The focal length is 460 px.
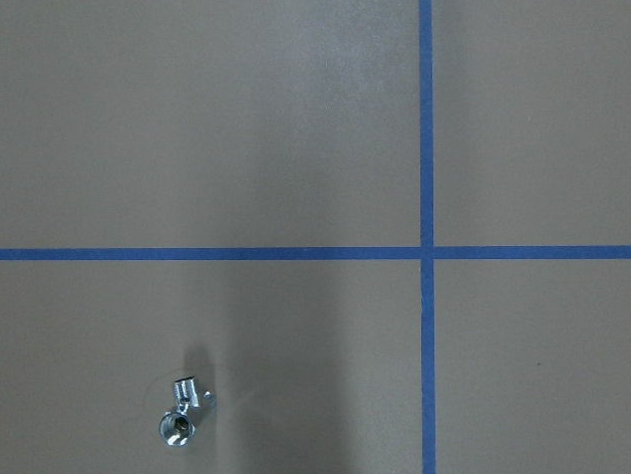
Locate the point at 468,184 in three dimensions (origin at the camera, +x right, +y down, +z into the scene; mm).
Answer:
(121, -41, 364)

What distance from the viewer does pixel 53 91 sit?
1.304ft

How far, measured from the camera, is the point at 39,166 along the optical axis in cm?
39.7

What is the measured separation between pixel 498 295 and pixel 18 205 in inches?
15.96

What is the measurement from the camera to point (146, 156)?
388 mm

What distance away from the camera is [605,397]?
35.0 centimetres

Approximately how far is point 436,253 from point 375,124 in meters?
0.11

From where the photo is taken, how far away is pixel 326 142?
37.5cm

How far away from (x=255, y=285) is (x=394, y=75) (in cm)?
20.3

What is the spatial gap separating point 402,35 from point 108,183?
0.27 meters

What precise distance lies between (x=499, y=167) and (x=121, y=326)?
33.2 cm

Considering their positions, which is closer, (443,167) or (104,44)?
(443,167)

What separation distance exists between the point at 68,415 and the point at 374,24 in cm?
41.0

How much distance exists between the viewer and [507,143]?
1.187 feet

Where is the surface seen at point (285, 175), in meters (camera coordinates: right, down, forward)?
(-0.025, -0.050, 0.377)

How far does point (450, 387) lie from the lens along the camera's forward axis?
0.36 m

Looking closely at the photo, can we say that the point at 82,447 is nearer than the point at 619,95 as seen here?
No

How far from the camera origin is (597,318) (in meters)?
0.35

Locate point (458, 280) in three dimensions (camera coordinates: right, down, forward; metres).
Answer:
(0.112, 0.034, 0.362)

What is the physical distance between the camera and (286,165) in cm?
37.7

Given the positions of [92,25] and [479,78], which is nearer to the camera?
[479,78]
